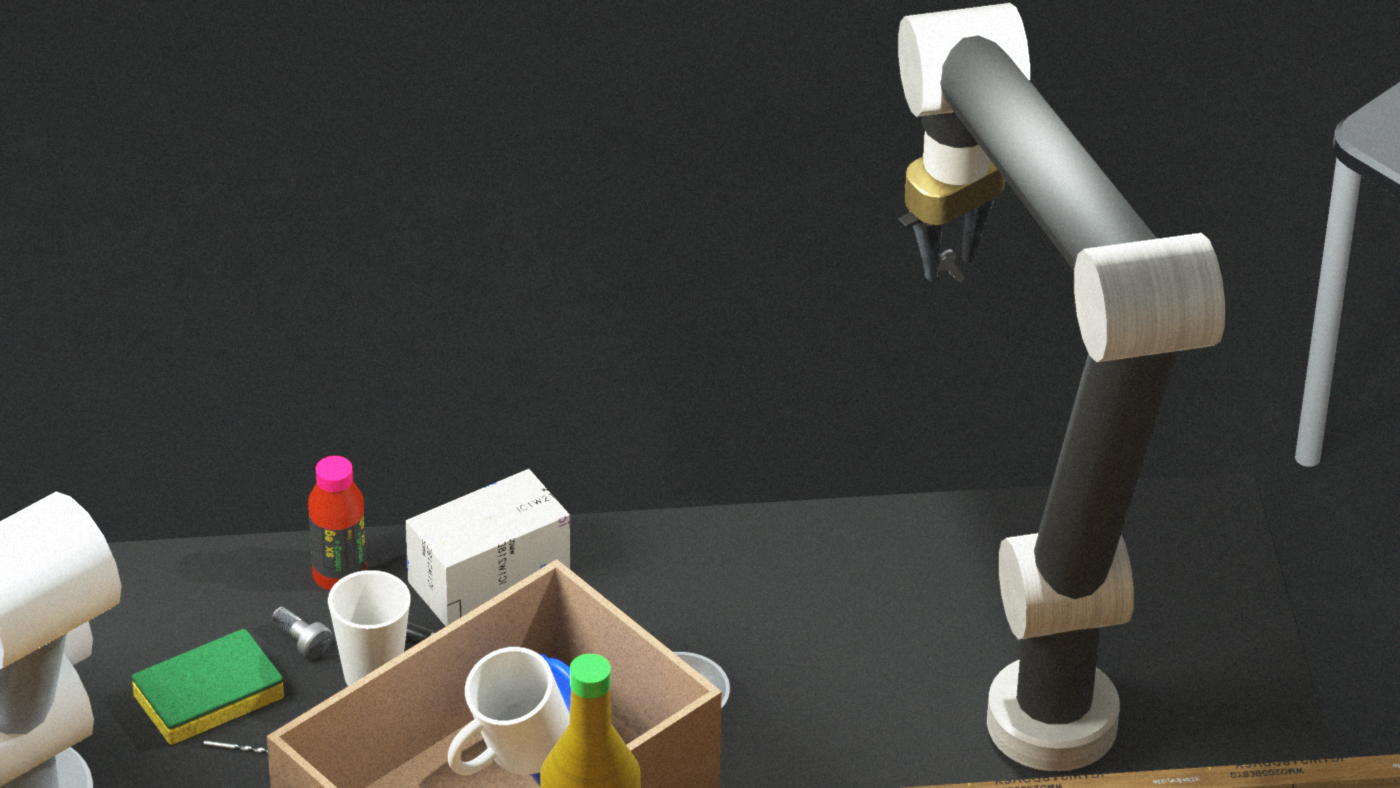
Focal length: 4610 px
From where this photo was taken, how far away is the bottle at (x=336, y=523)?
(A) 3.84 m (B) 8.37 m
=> (A)
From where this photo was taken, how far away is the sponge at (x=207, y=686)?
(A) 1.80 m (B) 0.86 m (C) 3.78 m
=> (C)
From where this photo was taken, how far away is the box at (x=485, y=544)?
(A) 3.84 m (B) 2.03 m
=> (A)
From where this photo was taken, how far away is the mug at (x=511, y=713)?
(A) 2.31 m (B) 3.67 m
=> (B)
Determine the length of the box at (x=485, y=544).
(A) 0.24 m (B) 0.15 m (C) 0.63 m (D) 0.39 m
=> (B)
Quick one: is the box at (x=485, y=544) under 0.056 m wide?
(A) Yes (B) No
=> (B)
